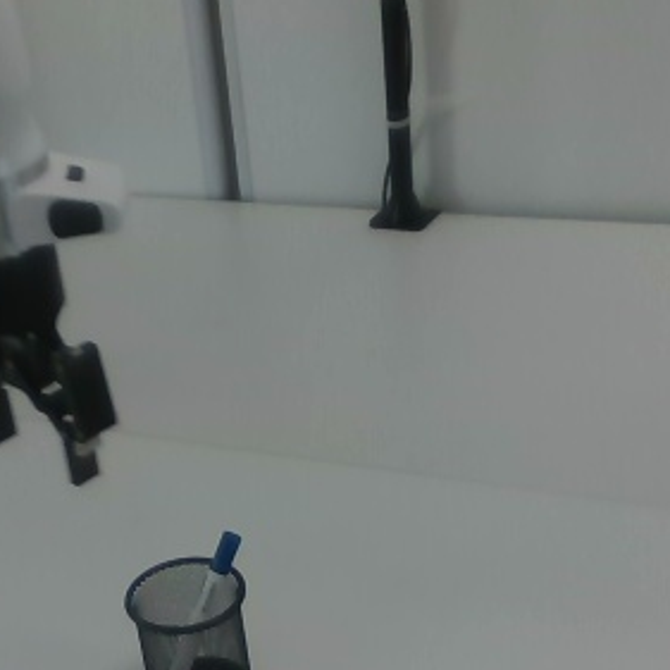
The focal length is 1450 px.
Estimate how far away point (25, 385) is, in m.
0.93
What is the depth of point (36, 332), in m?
0.91
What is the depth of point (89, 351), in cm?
90.1
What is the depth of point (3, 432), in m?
1.02
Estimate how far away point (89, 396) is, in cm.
90.9
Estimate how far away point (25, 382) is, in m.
0.93
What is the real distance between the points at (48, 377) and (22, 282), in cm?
7.4
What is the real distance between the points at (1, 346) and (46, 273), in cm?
6.8
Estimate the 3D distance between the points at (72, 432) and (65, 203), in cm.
15.1
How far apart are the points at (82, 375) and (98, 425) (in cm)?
3.6
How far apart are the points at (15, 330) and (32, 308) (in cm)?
1.7
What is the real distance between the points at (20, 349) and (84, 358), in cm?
5.0
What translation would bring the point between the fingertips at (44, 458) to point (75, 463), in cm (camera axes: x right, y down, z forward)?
2.5, 0.5, -4.7
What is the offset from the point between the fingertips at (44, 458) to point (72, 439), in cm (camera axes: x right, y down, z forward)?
2.5, -1.0, -6.3
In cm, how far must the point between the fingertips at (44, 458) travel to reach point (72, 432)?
7.3
